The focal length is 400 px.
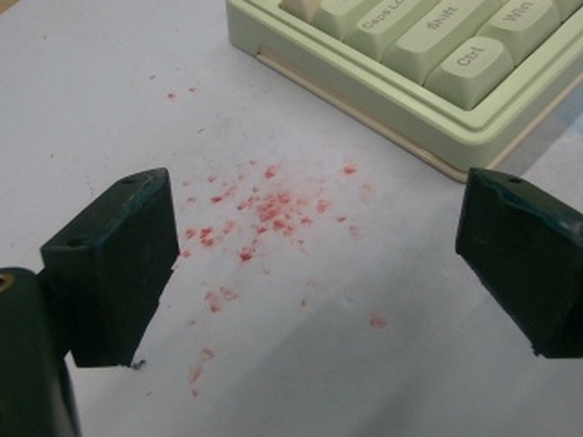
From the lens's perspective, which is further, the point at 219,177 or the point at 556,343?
the point at 219,177

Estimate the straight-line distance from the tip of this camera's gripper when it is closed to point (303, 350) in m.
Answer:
0.048

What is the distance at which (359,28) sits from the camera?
140 mm

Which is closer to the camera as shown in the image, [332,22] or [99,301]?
[99,301]

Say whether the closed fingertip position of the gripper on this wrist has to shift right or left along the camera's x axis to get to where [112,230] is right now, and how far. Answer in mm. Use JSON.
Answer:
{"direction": "left", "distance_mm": 40}

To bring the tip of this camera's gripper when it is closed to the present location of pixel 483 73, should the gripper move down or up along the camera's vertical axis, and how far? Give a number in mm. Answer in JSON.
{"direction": "up", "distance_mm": 39}

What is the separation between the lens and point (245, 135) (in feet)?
0.575

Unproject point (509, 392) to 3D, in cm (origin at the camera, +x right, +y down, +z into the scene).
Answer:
(5.7, 4.5, 10.2)

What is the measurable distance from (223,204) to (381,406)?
93mm

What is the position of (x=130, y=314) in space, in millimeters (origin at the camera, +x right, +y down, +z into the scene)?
(-32, 19, 79)

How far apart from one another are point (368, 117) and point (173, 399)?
0.121 m

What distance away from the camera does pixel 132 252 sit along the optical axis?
80 millimetres

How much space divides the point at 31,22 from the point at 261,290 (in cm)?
30.0

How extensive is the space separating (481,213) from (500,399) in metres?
0.051

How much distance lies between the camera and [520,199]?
8.1 cm

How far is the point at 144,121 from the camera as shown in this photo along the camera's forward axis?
20.1 cm

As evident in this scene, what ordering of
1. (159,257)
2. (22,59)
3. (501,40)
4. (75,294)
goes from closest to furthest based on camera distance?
(75,294) < (159,257) < (501,40) < (22,59)

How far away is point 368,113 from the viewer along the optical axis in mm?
151

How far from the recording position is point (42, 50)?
27.2 centimetres

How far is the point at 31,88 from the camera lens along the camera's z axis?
0.822 feet

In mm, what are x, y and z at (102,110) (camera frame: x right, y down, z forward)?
(-103, -59, 217)

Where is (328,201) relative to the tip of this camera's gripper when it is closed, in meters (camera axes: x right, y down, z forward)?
(0.007, -0.002, 0.038)

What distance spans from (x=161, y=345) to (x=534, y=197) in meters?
0.121

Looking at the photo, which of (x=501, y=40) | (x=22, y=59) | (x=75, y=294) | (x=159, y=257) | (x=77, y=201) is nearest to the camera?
(x=75, y=294)

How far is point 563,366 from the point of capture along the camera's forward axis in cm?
10.1

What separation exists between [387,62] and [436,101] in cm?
2.4

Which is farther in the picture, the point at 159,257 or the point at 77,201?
the point at 77,201
